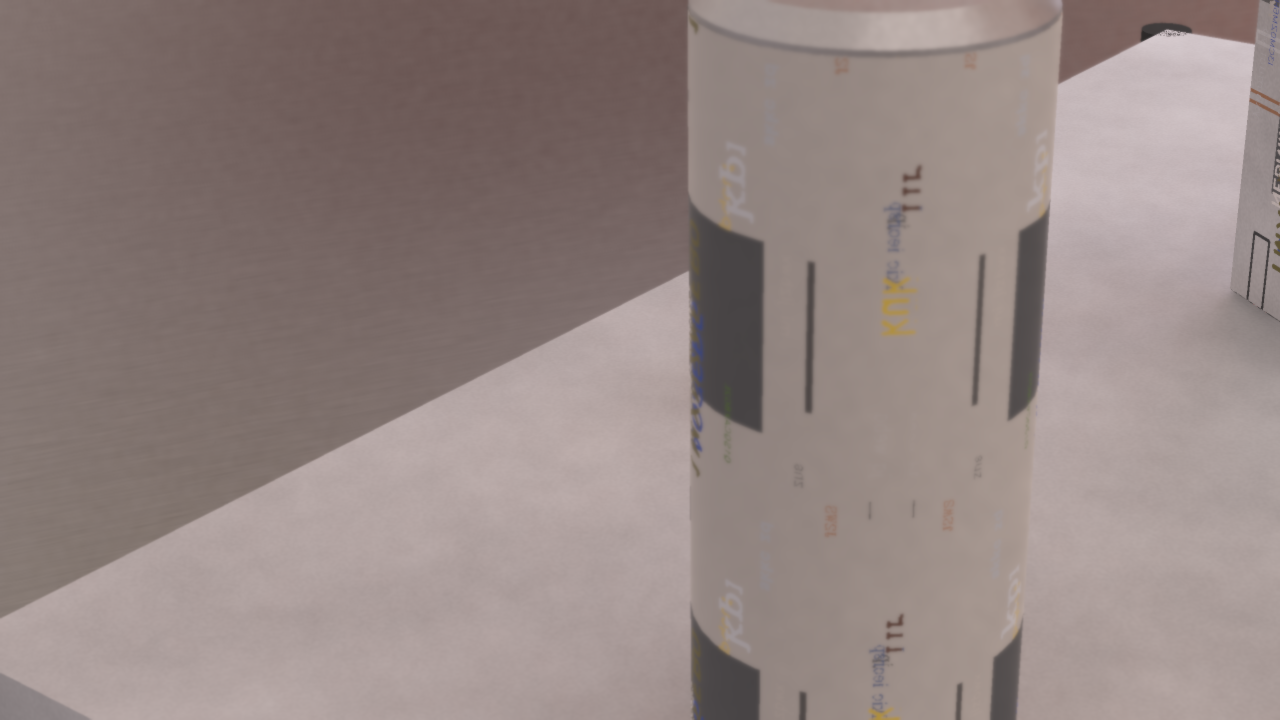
viewer distance to point (345,108)	244.8 cm
viewer distance to point (1038,83)	30.8 cm
viewer distance to point (619,554)	43.8 cm
viewer distance to point (826,390)	31.6 cm
viewer distance to point (674,182)	221.4 cm
viewer distance to point (1196,346)	52.5 cm
point (1122,532) observed depth	44.3 cm
